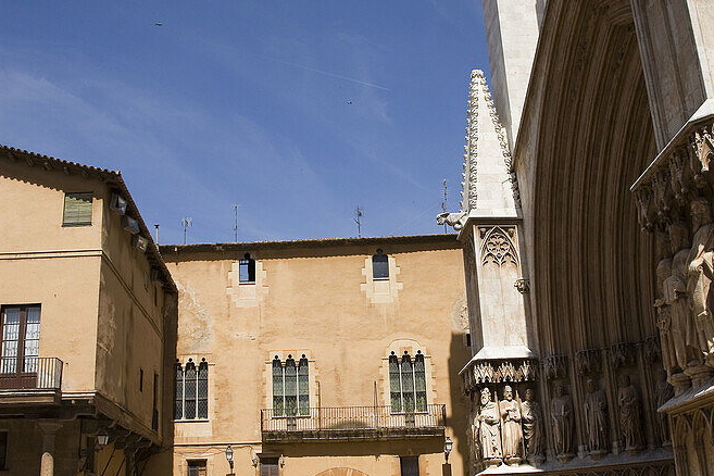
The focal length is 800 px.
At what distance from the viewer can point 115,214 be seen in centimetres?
2362

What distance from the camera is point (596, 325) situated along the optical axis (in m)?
17.5

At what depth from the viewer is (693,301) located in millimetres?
8992

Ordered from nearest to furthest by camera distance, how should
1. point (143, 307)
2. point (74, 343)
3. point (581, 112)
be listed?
point (581, 112) → point (74, 343) → point (143, 307)

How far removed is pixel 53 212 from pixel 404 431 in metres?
14.1

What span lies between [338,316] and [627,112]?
643 inches

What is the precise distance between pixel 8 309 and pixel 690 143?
60.2ft

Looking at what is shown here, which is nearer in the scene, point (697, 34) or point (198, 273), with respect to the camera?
point (697, 34)

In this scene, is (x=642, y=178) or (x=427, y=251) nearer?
(x=642, y=178)

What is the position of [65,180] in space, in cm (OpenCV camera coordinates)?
(-836, -162, 2282)

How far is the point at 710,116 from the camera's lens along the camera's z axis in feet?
29.0

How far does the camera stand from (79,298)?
21220 mm

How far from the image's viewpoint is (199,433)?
28.7m

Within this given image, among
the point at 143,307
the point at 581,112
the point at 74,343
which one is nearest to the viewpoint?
the point at 581,112

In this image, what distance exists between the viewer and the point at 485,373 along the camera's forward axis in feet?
60.7

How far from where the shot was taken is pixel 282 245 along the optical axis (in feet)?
101

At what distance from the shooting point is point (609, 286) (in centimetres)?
1735

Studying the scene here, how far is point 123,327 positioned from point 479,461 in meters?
11.3

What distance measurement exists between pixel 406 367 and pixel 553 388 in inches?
479

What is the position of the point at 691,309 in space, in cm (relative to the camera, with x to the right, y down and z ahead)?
(383, 82, 916)

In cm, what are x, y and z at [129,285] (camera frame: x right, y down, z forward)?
(-716, 150, 2487)

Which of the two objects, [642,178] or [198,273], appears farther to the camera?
[198,273]

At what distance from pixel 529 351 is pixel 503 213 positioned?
11.7 feet
